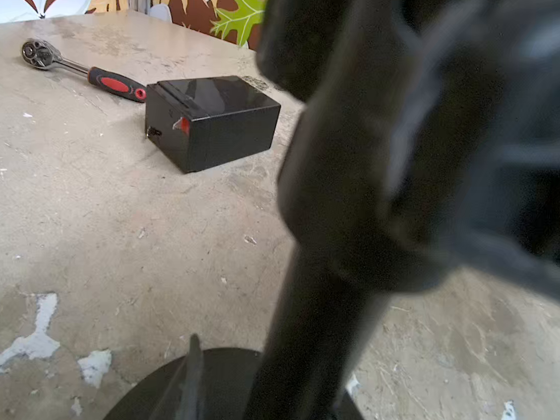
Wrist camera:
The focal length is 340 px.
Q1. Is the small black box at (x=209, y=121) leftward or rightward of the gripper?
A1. That's left.

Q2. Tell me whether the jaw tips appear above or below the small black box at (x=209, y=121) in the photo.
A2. In the photo, the jaw tips are below the small black box at (x=209, y=121).

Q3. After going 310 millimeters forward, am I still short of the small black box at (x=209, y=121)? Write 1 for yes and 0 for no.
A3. 0

